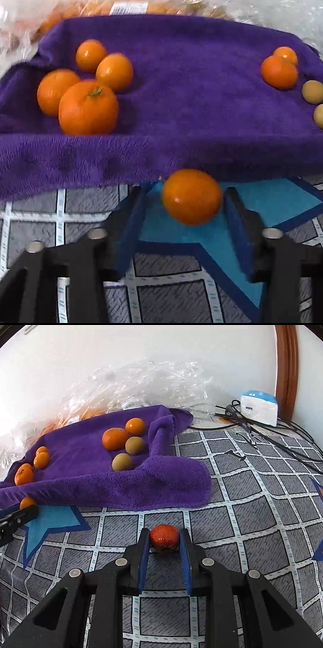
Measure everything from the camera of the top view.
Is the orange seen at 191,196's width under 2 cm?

No.

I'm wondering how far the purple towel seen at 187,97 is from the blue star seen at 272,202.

Approx. 10.8 cm.

